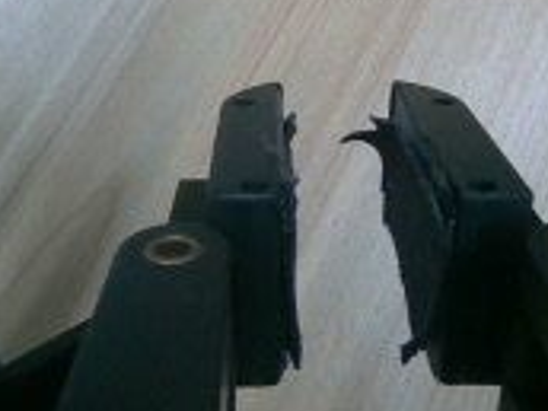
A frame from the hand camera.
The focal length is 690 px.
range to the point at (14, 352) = 14.1 cm
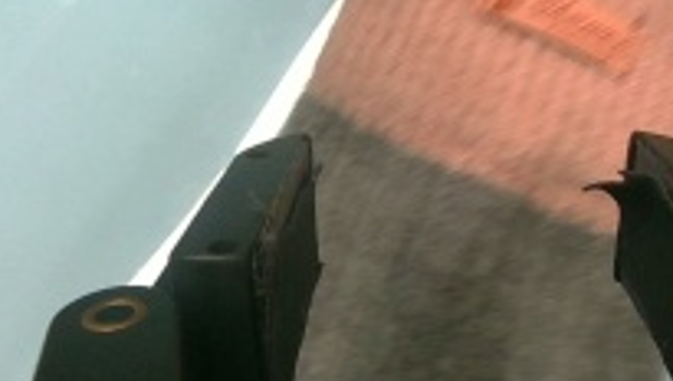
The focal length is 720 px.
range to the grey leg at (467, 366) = 14.6 cm
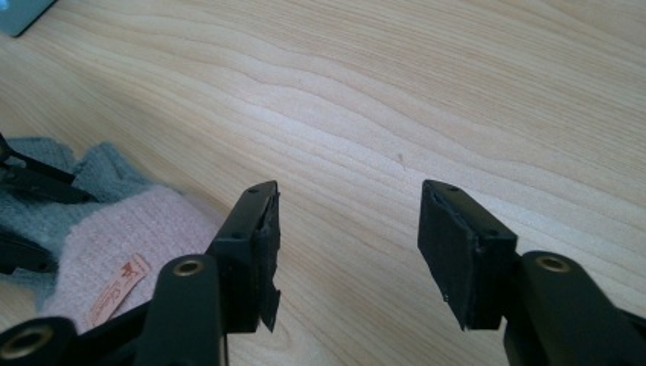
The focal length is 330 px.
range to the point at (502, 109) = 17.3 cm
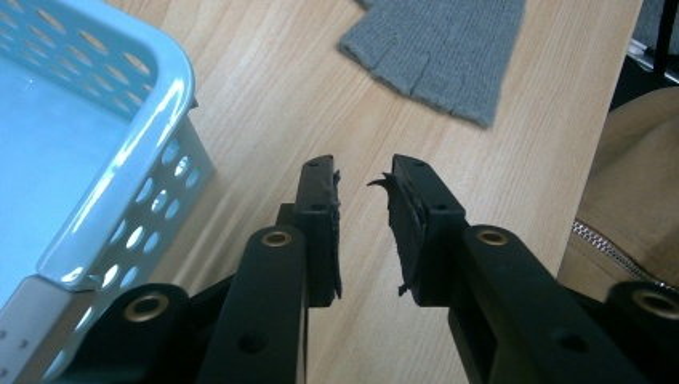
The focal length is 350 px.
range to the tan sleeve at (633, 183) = 20.4 cm
